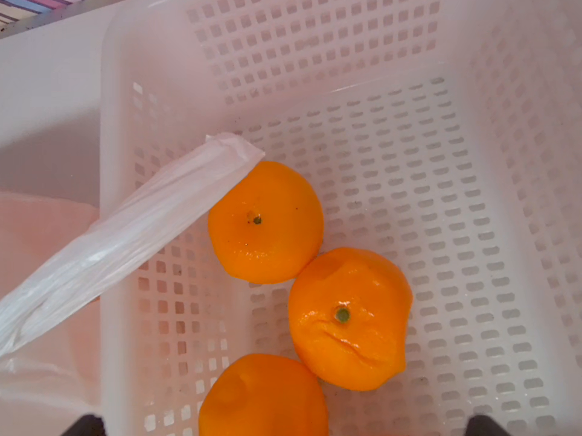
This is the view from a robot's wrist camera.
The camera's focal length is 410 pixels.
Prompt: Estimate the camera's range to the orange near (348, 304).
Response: 22.4 cm

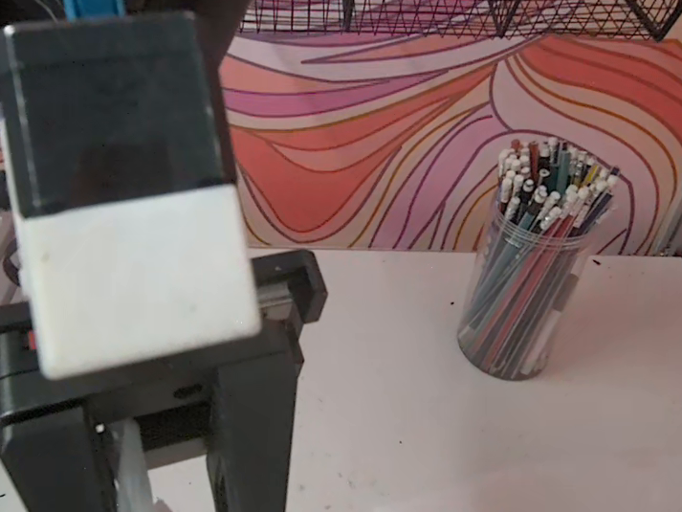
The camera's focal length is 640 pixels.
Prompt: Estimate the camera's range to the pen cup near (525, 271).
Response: 51.8 cm

